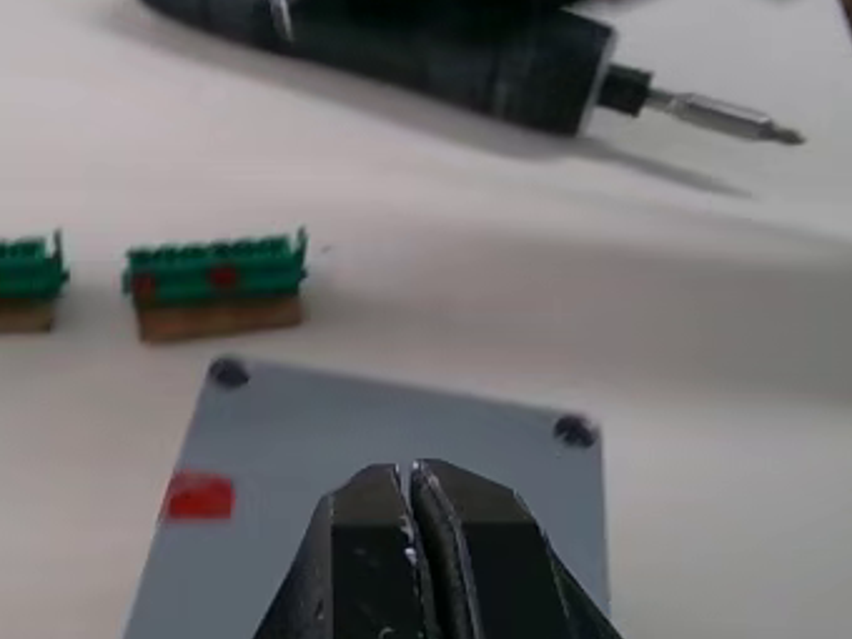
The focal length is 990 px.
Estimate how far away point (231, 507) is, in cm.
16.4
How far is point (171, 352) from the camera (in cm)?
26.1
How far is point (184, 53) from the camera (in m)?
0.354
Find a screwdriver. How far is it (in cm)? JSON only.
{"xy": [537, 73], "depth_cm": 31.7}
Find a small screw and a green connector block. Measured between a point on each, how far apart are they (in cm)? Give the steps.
Small screw: pixel (575, 429), depth: about 18.3 cm
Green connector block: pixel (174, 274), depth: about 25.7 cm
Gap in the image plane: about 9.3 cm
Depth gap = 25.7 - 18.3 = 7.4 cm
Distance = sqrt(gap in the image plane^2 + depth gap^2) = sqrt(9.3^2 + 7.4^2) = 11.9 cm
